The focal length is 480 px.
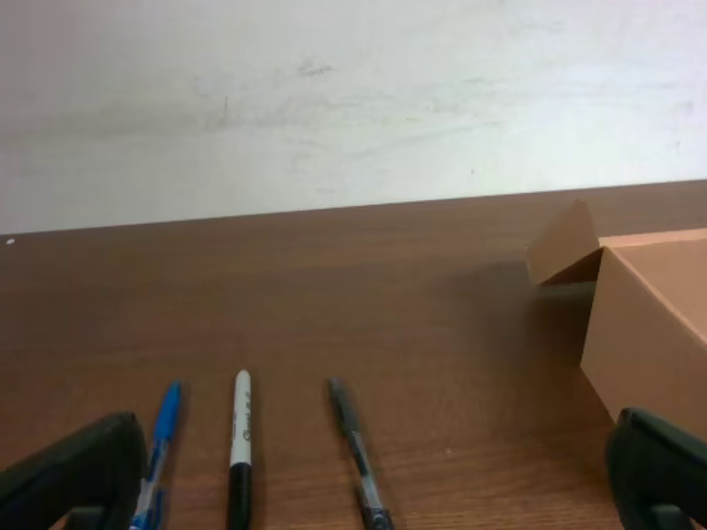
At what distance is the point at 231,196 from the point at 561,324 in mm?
430

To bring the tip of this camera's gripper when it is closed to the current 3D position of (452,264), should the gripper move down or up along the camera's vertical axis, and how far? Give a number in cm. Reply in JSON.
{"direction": "up", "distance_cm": 3.5}

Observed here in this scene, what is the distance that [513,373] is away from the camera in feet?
1.119

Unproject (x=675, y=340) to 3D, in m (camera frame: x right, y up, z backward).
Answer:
(0.162, -0.038, -0.229)

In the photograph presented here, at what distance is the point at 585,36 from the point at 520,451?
0.473m

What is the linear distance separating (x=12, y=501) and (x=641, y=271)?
0.326m

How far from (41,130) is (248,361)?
1.388 feet

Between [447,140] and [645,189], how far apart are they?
0.271 meters

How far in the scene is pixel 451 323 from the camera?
15.68 inches

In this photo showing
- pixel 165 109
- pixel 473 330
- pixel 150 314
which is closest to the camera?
pixel 473 330

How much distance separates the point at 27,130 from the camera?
1.929 feet

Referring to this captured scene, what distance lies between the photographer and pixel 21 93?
1.861 feet

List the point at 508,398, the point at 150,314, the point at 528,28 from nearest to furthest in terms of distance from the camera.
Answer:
the point at 508,398, the point at 150,314, the point at 528,28

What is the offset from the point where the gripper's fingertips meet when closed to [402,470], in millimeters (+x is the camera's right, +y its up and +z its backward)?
(24, -88, -186)

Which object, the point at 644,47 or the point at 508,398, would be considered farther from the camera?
the point at 644,47

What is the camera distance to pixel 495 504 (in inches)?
10.09

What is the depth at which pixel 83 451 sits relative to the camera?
7.9 centimetres

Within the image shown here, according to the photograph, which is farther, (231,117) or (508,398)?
(231,117)

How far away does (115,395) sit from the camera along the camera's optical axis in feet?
1.193

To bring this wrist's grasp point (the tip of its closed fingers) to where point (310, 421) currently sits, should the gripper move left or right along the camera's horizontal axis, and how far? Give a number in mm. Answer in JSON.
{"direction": "left", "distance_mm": 34}

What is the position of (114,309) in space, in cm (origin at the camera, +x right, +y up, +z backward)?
(-22.6, -4.3, -46.9)

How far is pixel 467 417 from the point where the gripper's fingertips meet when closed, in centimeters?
23.7

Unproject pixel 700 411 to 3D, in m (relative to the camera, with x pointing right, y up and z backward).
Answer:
(0.164, -0.069, -0.213)

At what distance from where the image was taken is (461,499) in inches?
10.28

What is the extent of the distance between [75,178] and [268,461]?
489mm

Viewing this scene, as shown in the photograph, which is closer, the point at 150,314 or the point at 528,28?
the point at 150,314

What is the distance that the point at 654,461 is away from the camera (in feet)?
0.252
